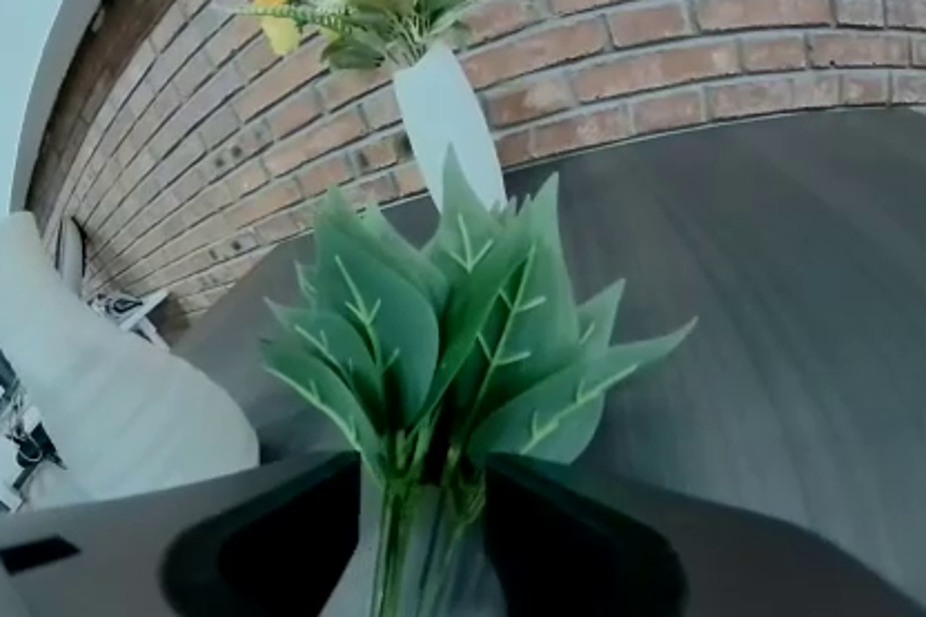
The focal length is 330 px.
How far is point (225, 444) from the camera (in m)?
0.164
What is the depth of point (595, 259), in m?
0.245
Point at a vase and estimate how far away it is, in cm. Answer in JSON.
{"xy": [450, 132], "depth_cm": 28.4}
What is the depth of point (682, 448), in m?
0.119
